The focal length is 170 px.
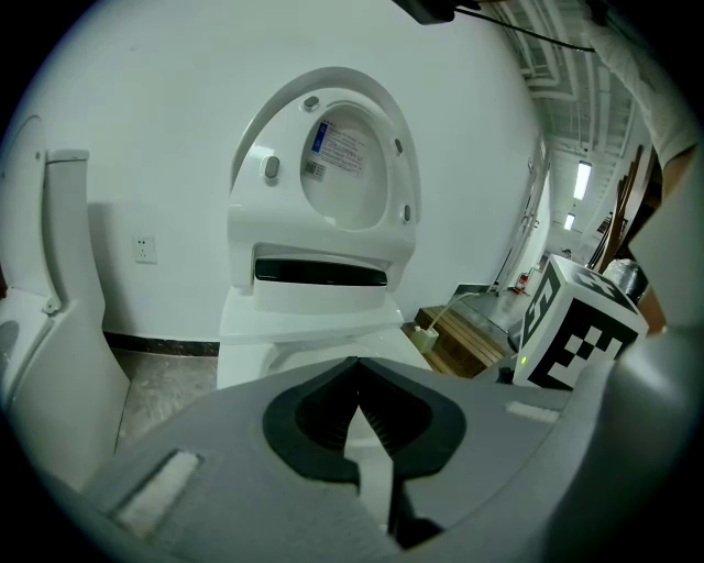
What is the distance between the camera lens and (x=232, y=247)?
0.744 ft

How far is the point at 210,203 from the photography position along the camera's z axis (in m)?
0.34

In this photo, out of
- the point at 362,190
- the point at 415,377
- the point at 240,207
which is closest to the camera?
the point at 415,377

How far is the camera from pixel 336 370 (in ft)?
0.29

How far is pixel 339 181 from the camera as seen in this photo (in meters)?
0.35

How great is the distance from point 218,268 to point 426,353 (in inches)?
38.51

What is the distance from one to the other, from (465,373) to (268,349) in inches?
37.56

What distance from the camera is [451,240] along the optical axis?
2.782 feet

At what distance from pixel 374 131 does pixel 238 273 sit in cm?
44.3

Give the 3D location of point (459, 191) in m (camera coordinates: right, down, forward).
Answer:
(0.541, -0.447, 0.705)

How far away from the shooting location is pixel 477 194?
2.529 feet

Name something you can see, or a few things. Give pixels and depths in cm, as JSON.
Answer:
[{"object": "raised lid", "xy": [345, 165], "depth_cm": 35.1}]

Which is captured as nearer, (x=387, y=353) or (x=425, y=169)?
(x=387, y=353)

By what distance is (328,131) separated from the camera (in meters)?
0.31

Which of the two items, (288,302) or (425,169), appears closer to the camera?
(288,302)

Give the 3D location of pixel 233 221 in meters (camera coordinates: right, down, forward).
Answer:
(-0.178, -0.086, 0.208)

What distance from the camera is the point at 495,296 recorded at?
1.57 meters

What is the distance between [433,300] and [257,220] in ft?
3.64
